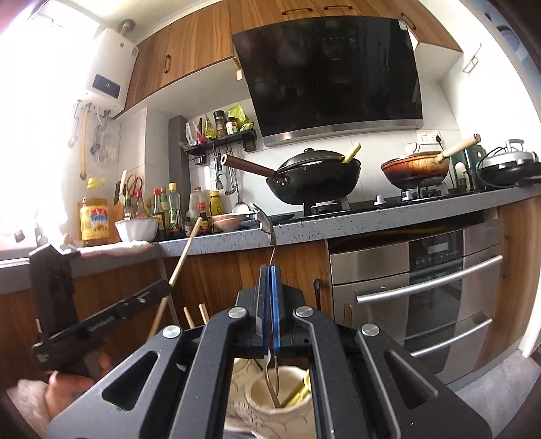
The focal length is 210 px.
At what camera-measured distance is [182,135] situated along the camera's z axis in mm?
1099

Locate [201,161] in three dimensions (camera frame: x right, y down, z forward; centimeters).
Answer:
(-38.6, -34.5, 112.5)

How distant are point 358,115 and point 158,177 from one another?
109.0cm

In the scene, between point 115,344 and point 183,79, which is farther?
point 183,79

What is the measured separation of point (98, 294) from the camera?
327mm

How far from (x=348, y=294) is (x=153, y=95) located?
1.203m

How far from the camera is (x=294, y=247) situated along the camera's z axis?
0.475 meters

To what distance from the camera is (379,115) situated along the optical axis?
840mm

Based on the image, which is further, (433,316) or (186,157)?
(186,157)

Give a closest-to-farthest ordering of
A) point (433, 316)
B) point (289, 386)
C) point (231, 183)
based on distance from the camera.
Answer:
point (289, 386) < point (433, 316) < point (231, 183)

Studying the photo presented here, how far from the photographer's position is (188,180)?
3.768 feet

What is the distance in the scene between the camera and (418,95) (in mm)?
718

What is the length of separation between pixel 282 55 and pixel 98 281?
1.070 metres

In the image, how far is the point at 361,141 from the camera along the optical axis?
37.43 inches

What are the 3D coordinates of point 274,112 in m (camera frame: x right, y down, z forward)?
(0.032, -0.528, 0.910)

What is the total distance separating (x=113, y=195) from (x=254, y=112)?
2.887ft

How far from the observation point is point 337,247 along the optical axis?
47.2 centimetres

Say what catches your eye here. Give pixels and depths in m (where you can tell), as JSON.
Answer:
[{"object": "steel oven", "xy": [422, 290], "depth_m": 0.364}, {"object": "black wok", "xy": [314, 182], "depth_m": 0.625}, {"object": "orange-brown frying pan", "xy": [416, 169], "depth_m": 0.578}, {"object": "metal spoon", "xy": [265, 224]}, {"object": "black range hood", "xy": [331, 74], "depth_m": 0.762}, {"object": "cream ceramic holder", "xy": [270, 405]}]
